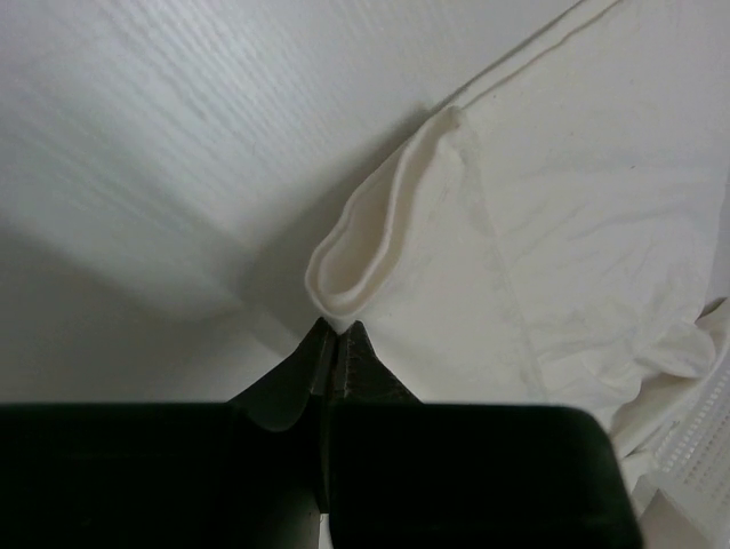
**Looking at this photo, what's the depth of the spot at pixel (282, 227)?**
6.1 in

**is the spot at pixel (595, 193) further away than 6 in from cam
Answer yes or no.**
yes

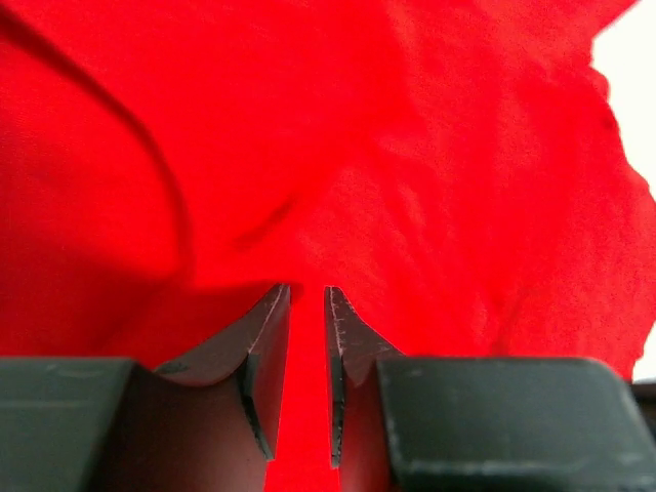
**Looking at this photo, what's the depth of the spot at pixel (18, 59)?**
4.1 in

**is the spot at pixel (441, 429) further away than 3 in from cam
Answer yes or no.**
no

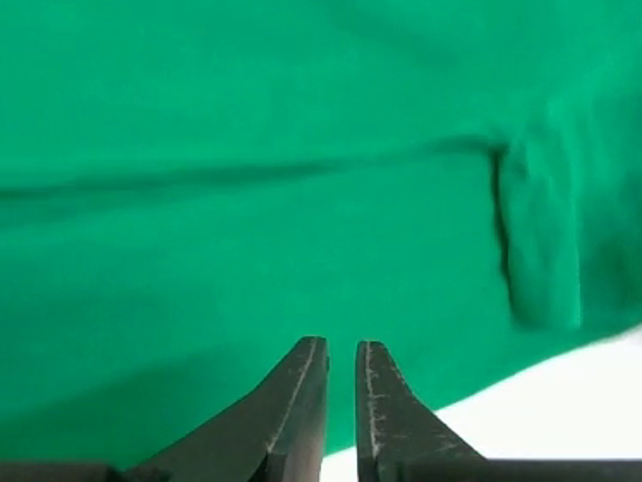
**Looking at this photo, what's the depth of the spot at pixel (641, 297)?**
12.9 in

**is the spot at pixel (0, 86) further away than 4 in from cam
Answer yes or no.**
yes

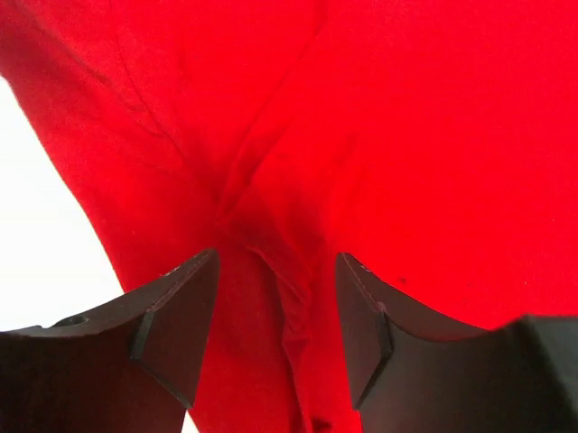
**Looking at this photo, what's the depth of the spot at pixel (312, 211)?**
6.5 in

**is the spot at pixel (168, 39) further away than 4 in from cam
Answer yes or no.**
yes

